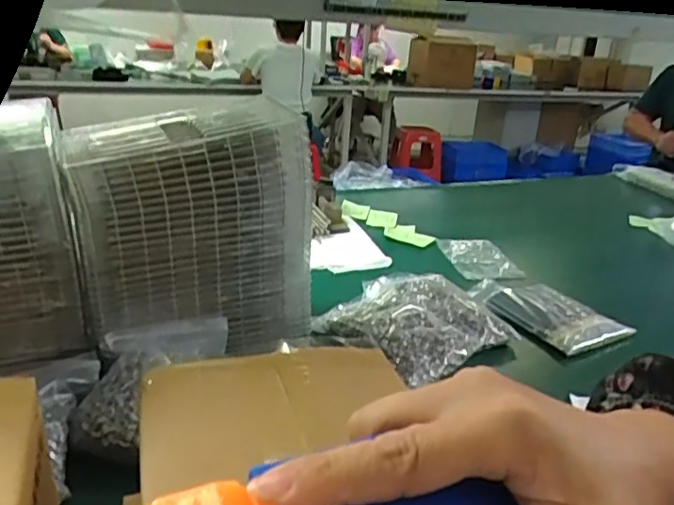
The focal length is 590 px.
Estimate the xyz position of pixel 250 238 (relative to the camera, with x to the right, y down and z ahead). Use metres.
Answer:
(-0.122, -0.019, 0.836)

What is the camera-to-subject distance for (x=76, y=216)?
70.8 cm

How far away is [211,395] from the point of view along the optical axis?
1.211ft

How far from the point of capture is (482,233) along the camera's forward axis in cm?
239.7

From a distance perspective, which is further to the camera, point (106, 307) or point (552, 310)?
point (552, 310)

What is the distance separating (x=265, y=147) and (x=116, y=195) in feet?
0.656

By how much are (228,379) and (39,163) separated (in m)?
0.434

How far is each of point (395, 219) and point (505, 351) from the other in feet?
3.159

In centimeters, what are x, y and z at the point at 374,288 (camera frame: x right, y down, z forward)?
(7.0, 6.8, 111.1)

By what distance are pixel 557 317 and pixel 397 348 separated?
1.354 feet

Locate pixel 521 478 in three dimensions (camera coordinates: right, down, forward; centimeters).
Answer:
(5.5, 6.7, 17.5)

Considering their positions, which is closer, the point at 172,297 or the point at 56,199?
the point at 56,199

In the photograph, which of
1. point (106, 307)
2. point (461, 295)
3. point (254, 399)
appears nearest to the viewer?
point (254, 399)

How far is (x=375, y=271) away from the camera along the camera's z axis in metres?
1.358

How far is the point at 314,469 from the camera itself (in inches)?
6.44

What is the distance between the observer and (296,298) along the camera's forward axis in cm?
90.6

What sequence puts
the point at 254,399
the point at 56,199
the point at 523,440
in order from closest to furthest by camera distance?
the point at 523,440 → the point at 254,399 → the point at 56,199

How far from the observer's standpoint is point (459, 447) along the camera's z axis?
17.4 cm

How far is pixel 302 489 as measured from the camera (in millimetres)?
160

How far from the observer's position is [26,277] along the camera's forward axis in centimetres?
70.9

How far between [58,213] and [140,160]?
0.380 feet

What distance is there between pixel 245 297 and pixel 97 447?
292 millimetres

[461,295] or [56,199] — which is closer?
[56,199]
